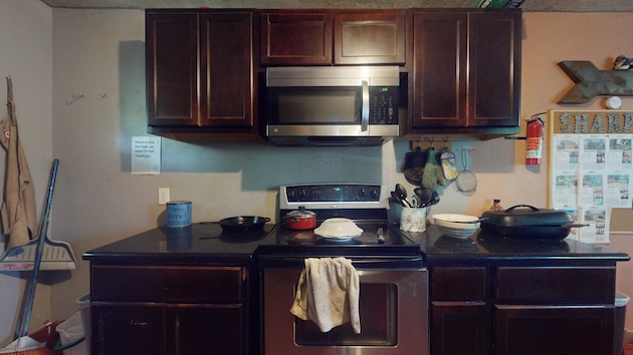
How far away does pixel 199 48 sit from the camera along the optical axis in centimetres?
152

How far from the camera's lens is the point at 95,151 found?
1918 millimetres

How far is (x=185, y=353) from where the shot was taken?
120cm

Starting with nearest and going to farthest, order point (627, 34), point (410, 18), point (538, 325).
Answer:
point (538, 325) < point (410, 18) < point (627, 34)

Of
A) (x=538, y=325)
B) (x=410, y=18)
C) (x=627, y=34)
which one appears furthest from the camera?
(x=627, y=34)

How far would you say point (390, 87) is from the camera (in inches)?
57.7

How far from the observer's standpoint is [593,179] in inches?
72.2

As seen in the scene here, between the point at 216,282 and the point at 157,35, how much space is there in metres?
1.35

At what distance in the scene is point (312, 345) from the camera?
1.22 metres

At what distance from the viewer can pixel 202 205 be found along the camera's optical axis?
193 cm

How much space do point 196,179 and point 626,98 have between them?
9.75 feet

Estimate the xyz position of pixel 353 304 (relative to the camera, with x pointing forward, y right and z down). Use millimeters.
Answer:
(1131, 152, 525)

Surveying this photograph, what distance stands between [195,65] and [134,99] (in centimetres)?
71

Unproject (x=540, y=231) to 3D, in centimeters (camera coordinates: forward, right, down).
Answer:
(144, 118, 28)

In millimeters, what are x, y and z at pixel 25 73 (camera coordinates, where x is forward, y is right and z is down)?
(1748, -1839, -657)

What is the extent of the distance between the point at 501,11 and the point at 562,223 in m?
1.18

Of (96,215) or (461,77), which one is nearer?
(461,77)

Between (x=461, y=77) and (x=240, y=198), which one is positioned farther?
(x=240, y=198)

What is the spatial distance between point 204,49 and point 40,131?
132cm

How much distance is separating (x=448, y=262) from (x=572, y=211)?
1307mm

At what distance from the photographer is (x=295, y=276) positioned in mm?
1219

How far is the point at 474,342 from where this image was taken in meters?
1.20

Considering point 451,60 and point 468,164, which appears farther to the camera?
point 468,164
